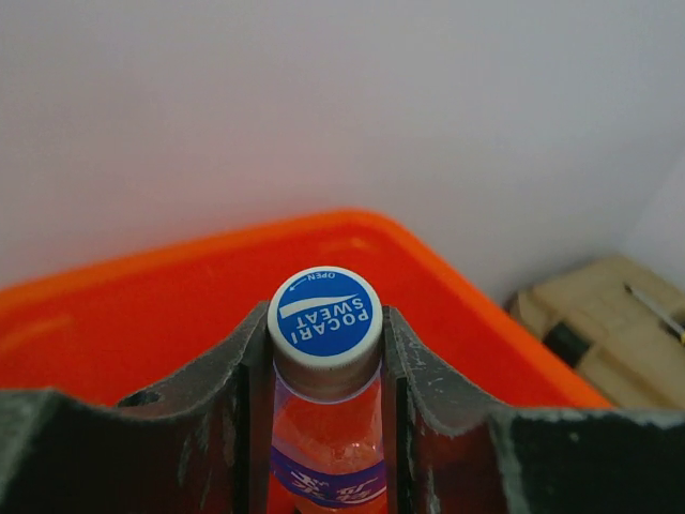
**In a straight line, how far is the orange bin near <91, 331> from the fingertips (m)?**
0.213 m

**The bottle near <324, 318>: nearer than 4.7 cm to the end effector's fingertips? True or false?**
true

